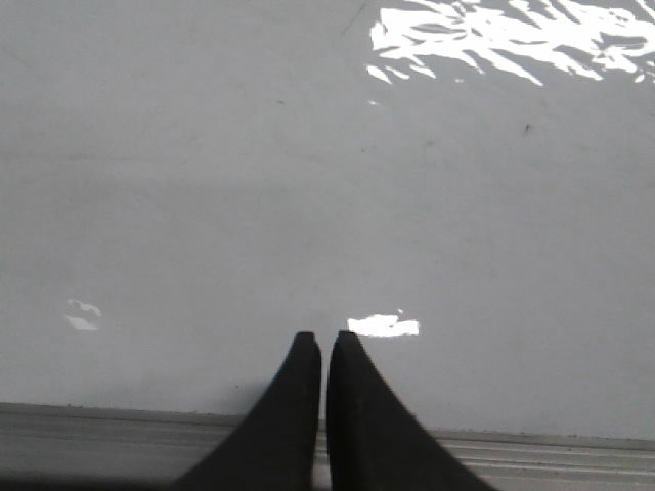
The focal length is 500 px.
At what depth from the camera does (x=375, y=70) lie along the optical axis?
15.9 cm

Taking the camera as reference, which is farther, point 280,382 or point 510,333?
point 510,333

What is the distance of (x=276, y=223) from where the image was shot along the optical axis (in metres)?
0.151

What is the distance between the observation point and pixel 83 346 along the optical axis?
14.7 cm

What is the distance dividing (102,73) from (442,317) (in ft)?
0.420

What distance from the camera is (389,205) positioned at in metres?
0.151

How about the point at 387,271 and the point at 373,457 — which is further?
the point at 387,271

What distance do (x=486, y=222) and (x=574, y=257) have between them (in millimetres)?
27

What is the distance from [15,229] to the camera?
0.152 meters

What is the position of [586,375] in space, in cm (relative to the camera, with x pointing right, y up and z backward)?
(7.4, -4.3, -14.5)

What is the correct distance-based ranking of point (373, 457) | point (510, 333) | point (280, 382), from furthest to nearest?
point (510, 333), point (280, 382), point (373, 457)

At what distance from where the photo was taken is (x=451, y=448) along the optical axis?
0.469 ft

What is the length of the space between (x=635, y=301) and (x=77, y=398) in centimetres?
16.2

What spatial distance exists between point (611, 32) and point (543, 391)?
113mm

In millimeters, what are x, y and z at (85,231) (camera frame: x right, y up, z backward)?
(-73, -2, -153)

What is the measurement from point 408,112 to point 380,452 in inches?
4.37

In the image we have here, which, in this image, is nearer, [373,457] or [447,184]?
[373,457]

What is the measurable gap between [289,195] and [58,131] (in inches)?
2.90

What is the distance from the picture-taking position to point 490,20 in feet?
0.533

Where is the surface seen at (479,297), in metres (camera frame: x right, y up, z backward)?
(0.044, -0.021, -0.147)

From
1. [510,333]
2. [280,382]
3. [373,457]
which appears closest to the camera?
[373,457]

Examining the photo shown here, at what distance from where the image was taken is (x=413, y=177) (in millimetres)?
152

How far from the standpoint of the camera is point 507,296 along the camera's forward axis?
0.147 metres
